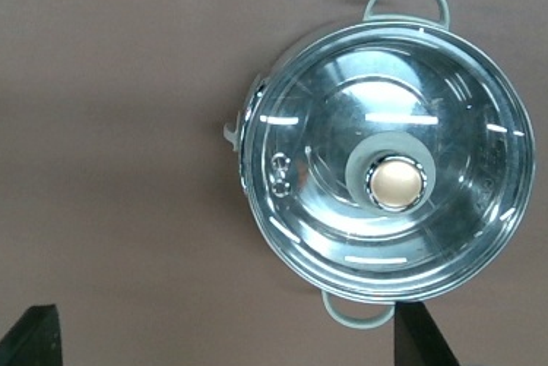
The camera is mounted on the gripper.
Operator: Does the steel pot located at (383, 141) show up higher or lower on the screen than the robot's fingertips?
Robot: higher
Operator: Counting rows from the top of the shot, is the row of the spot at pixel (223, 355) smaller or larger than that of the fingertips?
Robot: larger
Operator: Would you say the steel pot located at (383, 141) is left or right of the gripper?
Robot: right
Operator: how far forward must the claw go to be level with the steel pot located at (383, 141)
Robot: 11.0 in
